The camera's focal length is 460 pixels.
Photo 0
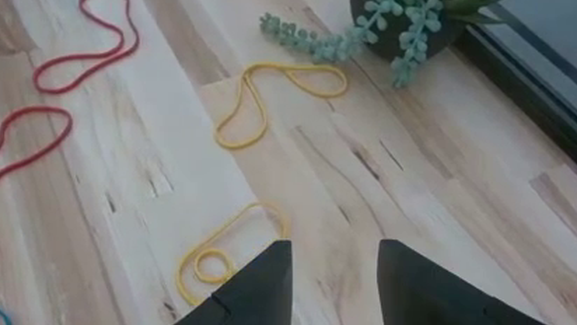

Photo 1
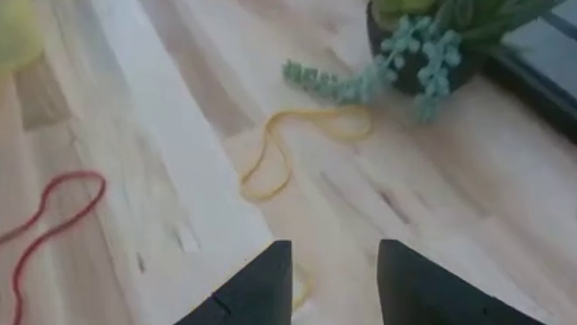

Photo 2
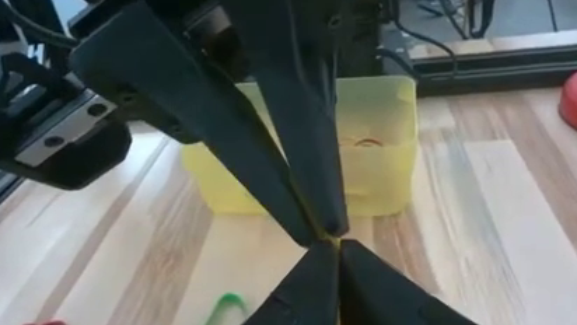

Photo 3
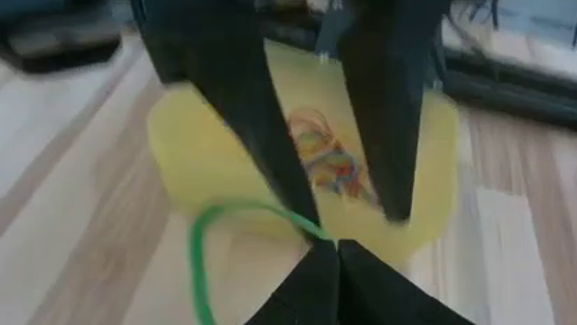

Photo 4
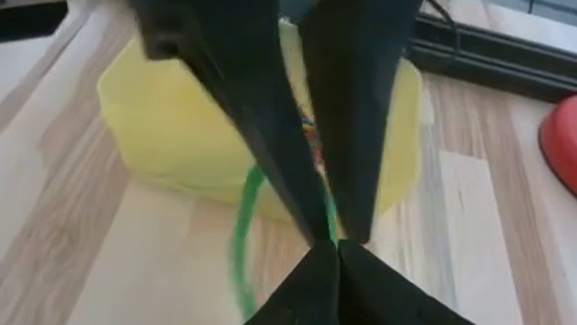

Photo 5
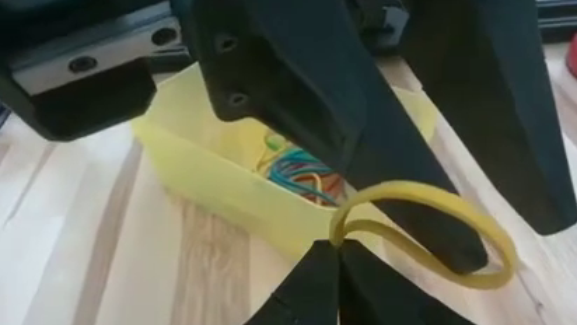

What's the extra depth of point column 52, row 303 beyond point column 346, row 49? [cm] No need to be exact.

18 cm

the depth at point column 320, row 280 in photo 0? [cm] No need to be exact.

26 cm

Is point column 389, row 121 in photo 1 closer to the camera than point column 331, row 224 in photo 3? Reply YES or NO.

NO

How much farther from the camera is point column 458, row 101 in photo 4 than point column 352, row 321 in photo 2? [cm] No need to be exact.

34 cm

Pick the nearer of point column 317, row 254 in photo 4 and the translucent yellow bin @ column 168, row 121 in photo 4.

point column 317, row 254 in photo 4

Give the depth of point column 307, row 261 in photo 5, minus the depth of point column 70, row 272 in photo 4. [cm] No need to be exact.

-15 cm

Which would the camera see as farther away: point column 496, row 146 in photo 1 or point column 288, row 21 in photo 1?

point column 288, row 21 in photo 1

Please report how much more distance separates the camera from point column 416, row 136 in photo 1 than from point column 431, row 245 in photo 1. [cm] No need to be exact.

6 cm

